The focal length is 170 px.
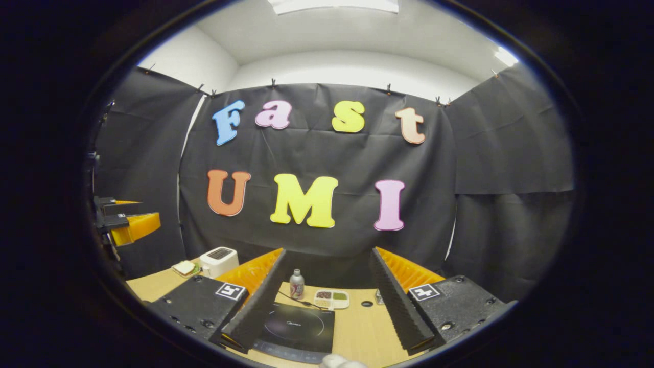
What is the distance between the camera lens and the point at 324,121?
90.0 cm

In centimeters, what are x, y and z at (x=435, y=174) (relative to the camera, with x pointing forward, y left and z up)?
(78.8, -60.7, 8.5)

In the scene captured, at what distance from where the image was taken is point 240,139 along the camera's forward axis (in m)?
0.912

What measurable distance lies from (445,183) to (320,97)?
976 mm

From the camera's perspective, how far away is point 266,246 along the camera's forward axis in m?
0.819

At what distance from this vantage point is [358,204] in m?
0.815

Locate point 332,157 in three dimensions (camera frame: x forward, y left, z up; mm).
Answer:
(862, -27, 181)

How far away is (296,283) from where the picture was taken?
56.3 cm

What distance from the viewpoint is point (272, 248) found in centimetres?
81.7

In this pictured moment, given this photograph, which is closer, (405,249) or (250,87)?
(405,249)

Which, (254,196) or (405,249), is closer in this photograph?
(405,249)

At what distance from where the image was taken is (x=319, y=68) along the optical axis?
1100mm

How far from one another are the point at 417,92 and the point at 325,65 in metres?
0.869

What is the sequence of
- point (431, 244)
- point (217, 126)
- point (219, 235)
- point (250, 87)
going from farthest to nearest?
point (250, 87) > point (217, 126) > point (219, 235) > point (431, 244)

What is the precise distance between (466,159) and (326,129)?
2.784 ft

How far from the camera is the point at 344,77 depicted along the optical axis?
41.08 inches

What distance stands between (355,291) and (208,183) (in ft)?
3.724

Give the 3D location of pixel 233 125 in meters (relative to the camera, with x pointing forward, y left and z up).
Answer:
(0.938, 0.661, 0.495)

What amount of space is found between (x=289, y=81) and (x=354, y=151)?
37.22 inches

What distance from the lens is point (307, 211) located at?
0.836 meters

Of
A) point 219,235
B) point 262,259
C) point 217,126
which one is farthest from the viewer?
point 217,126

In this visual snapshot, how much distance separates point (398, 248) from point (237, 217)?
923 mm

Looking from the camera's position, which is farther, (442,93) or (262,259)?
(442,93)
